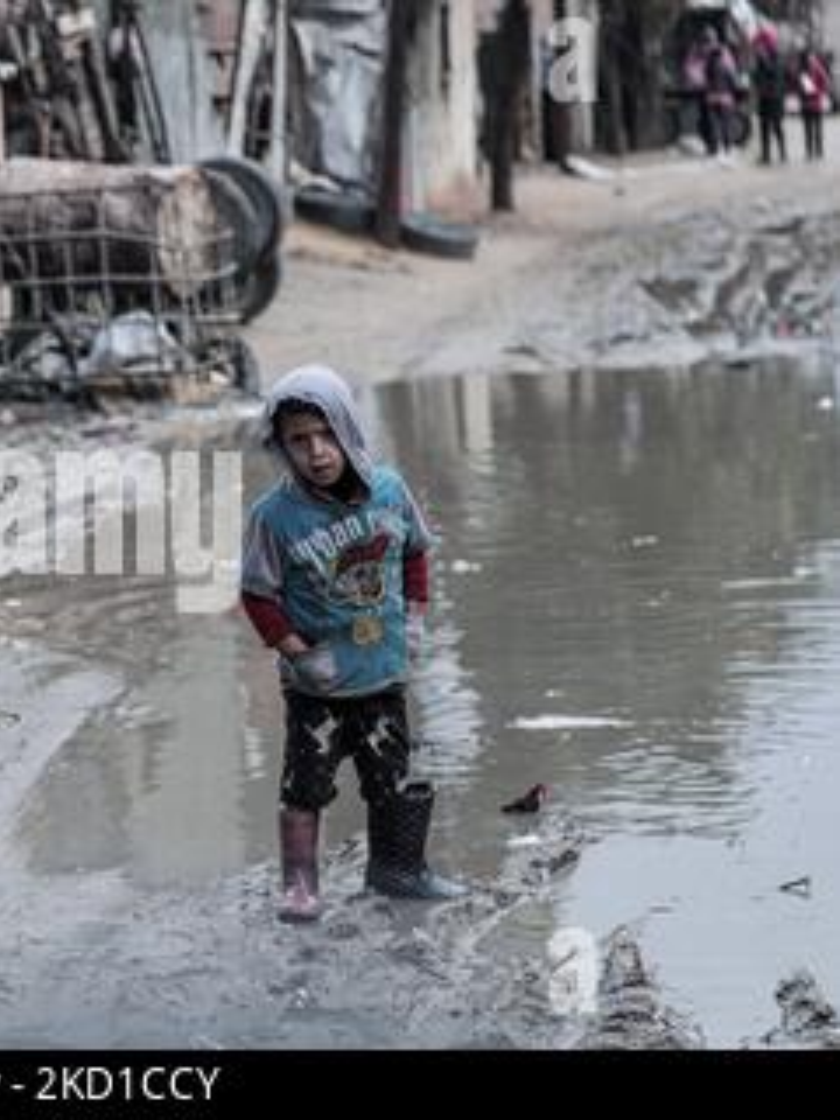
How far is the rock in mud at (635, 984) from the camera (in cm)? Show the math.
Edge pixels: (622, 928), (622, 1048)
True size ~ 24.8 cm
Apparent size = 1048 - 928 = 120 px
Focal length ~ 2960 px
Distance from the camera = focal length * true size / apparent size = 2960 * 24.8 / 120 = 611.7 cm
